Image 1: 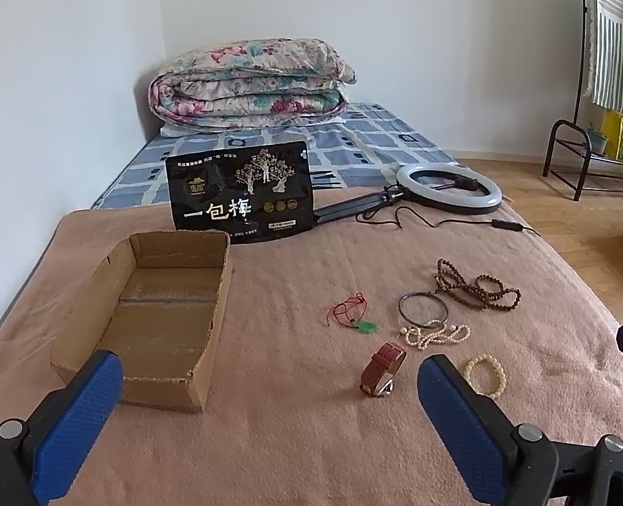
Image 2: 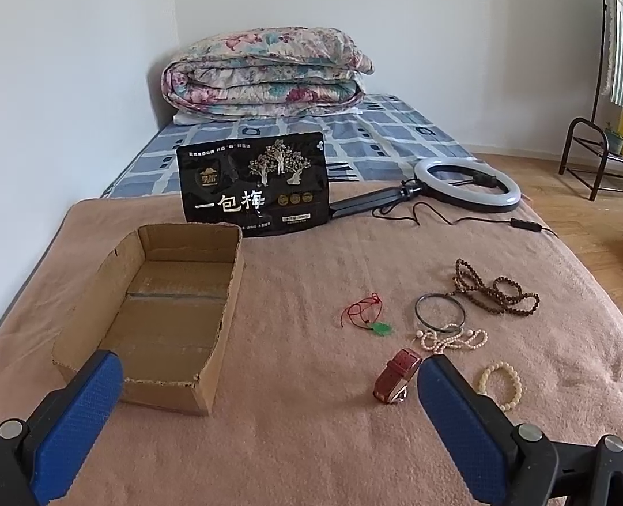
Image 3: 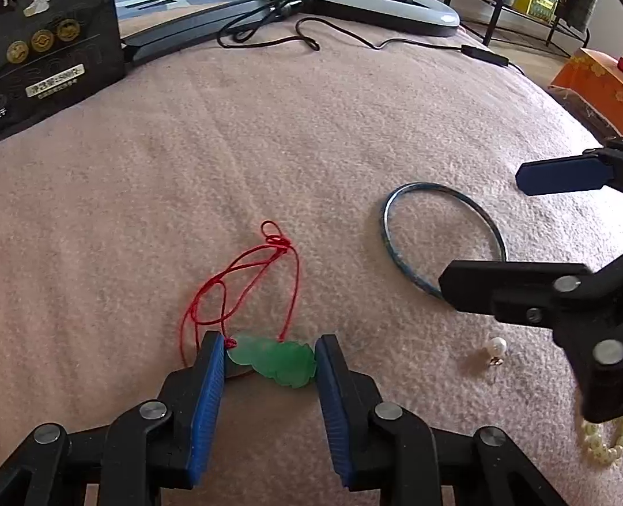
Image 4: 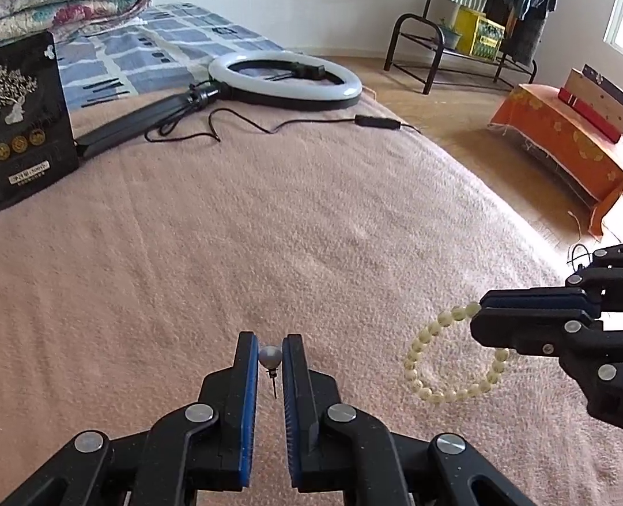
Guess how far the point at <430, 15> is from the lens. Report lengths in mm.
1728 mm

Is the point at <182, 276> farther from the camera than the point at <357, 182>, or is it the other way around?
the point at <357, 182>

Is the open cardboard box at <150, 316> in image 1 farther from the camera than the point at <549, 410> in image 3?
yes

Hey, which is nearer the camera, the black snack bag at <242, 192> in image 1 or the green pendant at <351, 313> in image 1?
the green pendant

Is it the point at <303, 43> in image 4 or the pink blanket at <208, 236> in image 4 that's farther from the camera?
the point at <303, 43> in image 4

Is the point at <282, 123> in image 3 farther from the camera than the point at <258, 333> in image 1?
no

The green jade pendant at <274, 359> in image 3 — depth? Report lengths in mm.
115 mm

